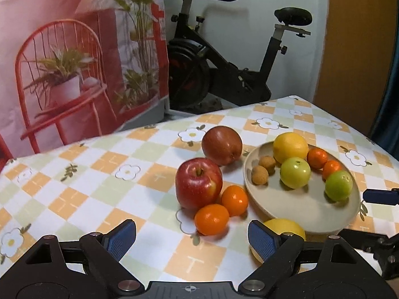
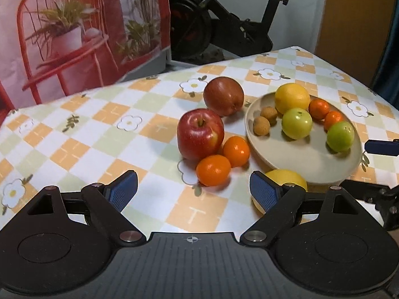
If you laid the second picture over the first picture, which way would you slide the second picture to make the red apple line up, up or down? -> down
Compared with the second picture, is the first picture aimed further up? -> yes
